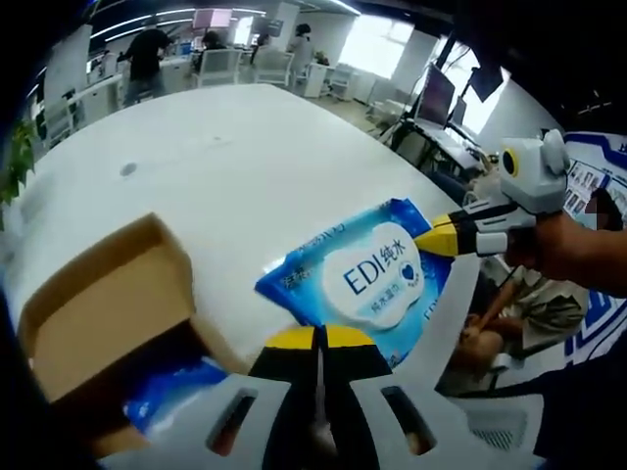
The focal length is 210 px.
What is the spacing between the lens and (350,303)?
0.416 feet

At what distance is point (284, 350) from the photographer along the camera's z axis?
3.29 inches

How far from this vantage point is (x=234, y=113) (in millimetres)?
508

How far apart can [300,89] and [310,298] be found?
3981mm

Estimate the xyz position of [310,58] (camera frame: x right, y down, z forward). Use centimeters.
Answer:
(-18.7, -291.3, 252.1)

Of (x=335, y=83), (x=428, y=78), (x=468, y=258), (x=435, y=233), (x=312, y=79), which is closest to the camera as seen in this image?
(x=435, y=233)

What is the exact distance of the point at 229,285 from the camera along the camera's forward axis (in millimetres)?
212

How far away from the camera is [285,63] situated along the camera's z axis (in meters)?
2.163

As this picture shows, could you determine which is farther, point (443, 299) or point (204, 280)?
point (443, 299)

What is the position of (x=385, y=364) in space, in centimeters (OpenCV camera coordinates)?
(2.6, 5.3, 6.9)

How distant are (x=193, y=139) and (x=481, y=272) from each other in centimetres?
121.2

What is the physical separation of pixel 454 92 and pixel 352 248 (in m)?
1.001

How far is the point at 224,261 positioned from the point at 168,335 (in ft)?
0.448

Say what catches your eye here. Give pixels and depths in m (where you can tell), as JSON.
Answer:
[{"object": "shoe box", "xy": [103, 313]}, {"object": "white tabletop", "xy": [225, 147], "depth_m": 0.379}, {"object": "blue wipes pack", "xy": [364, 277], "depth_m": 0.140}]

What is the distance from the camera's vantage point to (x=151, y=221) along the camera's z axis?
18.1cm

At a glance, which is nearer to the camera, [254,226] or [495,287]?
[254,226]

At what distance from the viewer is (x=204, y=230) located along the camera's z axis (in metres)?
0.245

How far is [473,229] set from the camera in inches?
6.03
